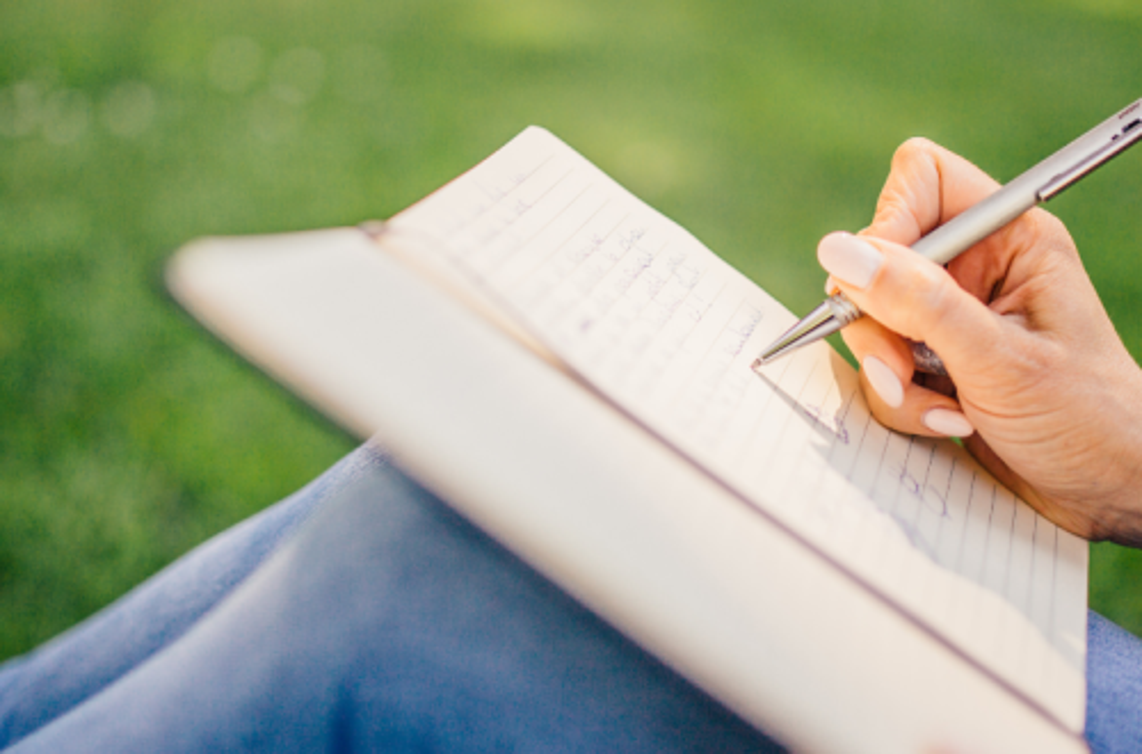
Which is further into the scene, the notebook page at (x=763, y=423) or the surface at (x=368, y=398)?
Options: the surface at (x=368, y=398) | the notebook page at (x=763, y=423)

the notebook page at (x=763, y=423)

Compared with the surface at (x=304, y=611), is the surface at (x=800, y=348) closer to the camera?
Options: Yes | No

No

Range to the surface at (x=279, y=289)?
Options: 187mm | 401mm

187mm

Distance between the surface at (x=800, y=348) and the notebook page at (x=763, y=423) please
Options: 101mm | 49mm | 208mm | 24mm

49mm

Checking: how far is the surface at (x=304, y=611) from the surface at (x=368, y=398)?
Options: 71mm | 38mm

71mm

